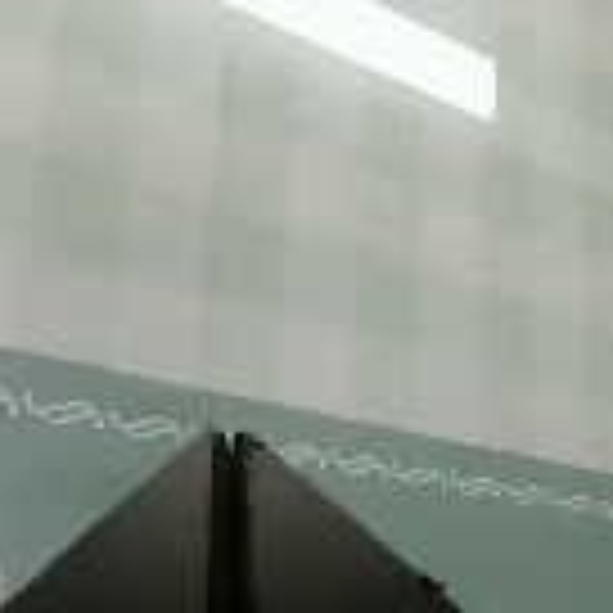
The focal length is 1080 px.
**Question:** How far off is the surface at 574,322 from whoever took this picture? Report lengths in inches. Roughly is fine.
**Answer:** 22in

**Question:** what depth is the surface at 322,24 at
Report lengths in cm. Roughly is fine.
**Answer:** 50cm

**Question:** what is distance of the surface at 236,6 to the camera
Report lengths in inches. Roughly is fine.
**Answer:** 19in

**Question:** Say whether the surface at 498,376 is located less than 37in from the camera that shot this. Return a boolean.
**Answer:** true

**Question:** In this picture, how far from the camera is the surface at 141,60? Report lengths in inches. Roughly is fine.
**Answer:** 17in

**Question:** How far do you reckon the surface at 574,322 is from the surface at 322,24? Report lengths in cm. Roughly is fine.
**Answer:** 20cm

